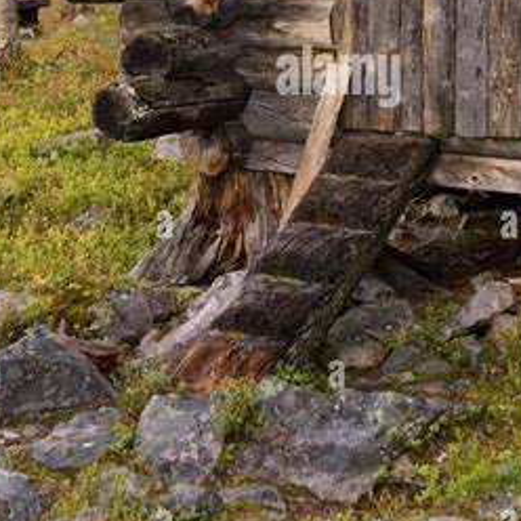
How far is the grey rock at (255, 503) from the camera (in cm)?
675.8
